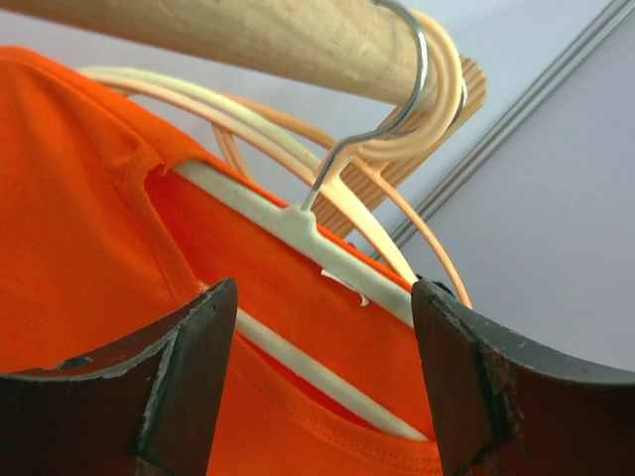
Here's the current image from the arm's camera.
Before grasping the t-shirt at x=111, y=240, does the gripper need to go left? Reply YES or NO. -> YES
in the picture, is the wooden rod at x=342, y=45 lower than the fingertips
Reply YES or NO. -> NO
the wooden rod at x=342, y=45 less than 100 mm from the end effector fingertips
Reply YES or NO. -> YES
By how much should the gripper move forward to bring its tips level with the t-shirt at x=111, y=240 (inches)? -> ~1.2 in
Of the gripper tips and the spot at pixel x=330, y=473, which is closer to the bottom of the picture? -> the spot at pixel x=330, y=473
